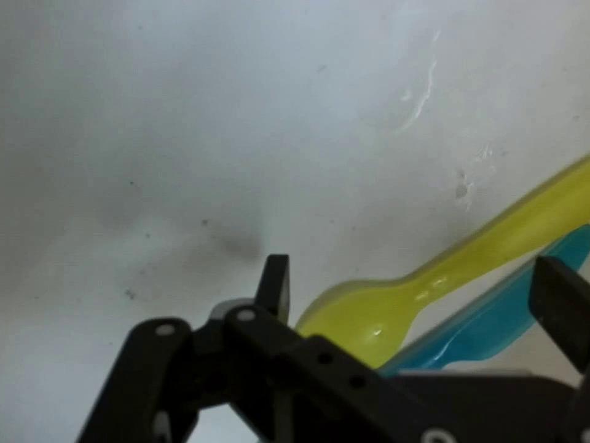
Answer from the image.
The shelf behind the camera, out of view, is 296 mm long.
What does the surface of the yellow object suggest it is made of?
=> Shiny plastic
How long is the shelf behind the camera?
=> The shelf is 296 mm long.
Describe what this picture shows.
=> A black gripper is over a scuffed, pale surface where a yellow spoon and a blue utensil lie side by side.
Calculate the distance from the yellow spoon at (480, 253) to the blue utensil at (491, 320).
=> 30mm
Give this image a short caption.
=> Gripper above two colorful utensils
